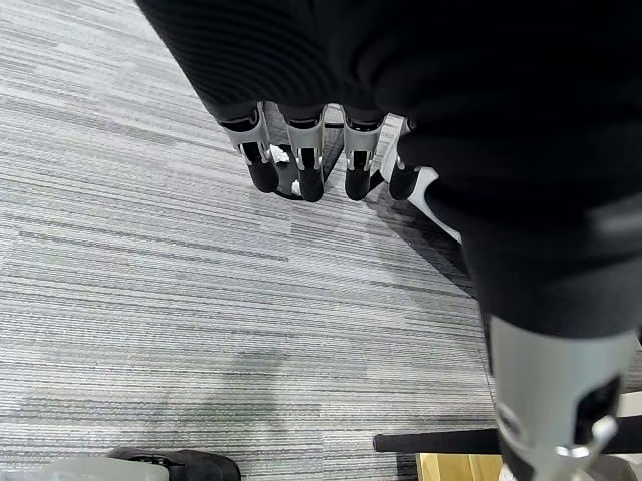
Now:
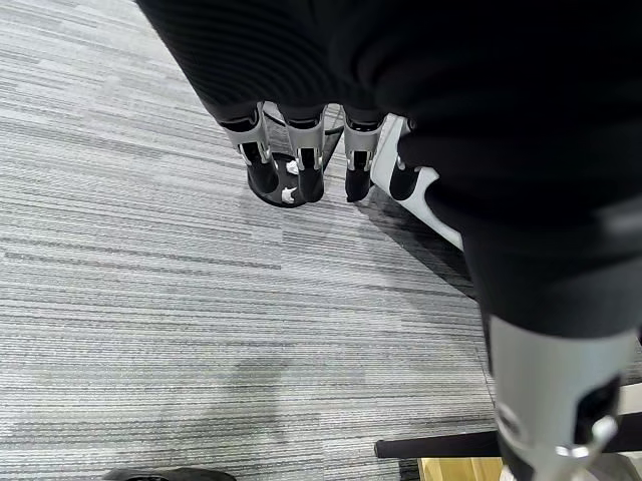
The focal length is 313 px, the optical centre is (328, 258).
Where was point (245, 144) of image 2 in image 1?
on the gripper
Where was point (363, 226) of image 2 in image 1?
[371, 223]
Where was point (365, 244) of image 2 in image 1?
[372, 240]
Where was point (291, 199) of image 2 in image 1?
[299, 193]
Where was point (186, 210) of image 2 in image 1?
[197, 198]
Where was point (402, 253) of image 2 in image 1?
[409, 250]
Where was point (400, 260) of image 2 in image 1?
[407, 257]
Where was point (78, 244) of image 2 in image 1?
[91, 226]
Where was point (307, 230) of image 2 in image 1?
[315, 224]
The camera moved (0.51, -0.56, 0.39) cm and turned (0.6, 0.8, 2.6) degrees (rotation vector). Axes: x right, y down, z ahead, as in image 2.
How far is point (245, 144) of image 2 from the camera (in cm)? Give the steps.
Same point in image 1: it moves with the camera, so can't triangulate
Depth ≈ 13.9 cm
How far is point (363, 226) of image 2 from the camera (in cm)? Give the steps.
Same point in image 1: (371, 223)
Lens distortion: small
Without the rotation = (371, 223) rotated by (-0.6, -0.8, -2.6) degrees = (365, 225)
Shift in x = 365 - 363 = 2 px, too small to triangulate
Depth ≈ 70.3 cm
